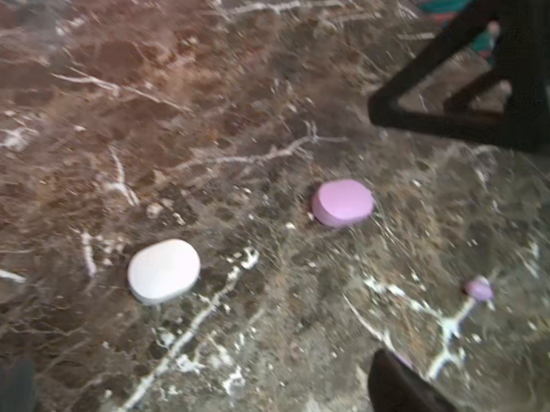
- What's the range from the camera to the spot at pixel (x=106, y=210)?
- I'd estimate 29.9 centimeters.
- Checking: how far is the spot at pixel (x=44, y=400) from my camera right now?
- It's 22.3 centimeters away.
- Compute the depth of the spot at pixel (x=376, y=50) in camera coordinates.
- It's roughly 56.7 centimeters from the lens.
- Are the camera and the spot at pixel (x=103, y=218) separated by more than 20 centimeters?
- Yes.
